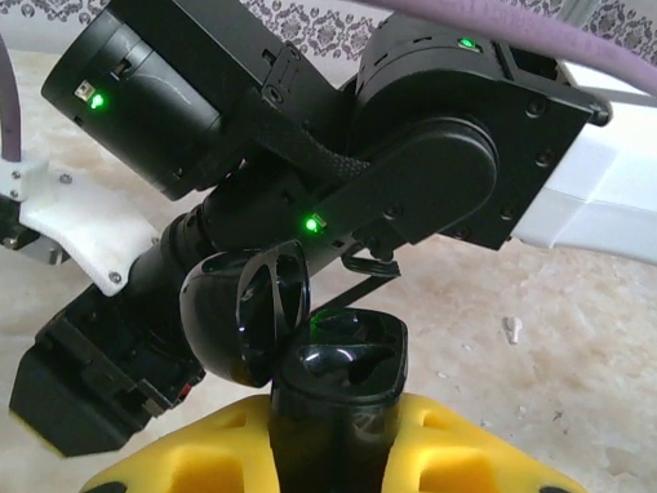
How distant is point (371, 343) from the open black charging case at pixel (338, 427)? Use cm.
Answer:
2 cm
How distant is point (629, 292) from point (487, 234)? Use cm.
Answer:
60 cm
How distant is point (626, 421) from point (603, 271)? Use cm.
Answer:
24 cm
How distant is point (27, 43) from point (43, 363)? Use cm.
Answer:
54 cm
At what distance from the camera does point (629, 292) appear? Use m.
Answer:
0.67 m
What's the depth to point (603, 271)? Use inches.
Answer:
27 in
